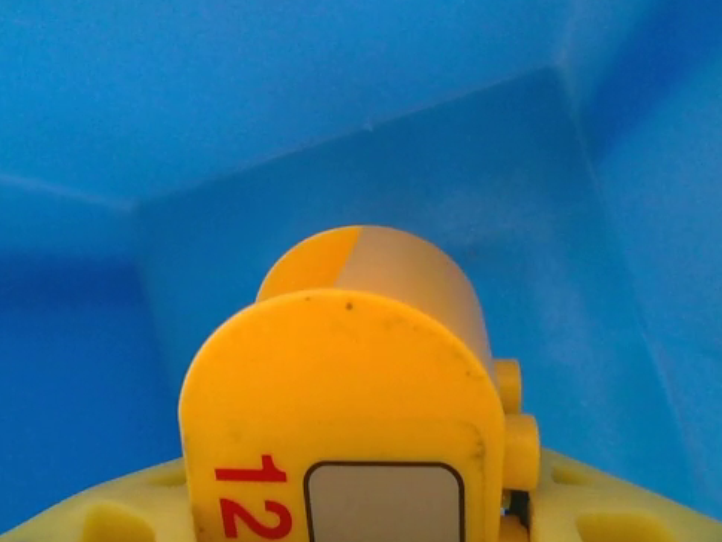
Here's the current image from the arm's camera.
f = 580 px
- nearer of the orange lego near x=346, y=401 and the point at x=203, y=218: The orange lego near x=346, y=401.
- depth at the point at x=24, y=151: 12 centimeters.
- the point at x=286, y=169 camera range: 16 centimeters.
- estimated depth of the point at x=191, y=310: 16 centimeters.
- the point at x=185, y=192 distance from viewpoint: 16 centimeters.
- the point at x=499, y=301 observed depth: 15 centimeters.
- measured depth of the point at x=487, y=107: 15 centimeters.
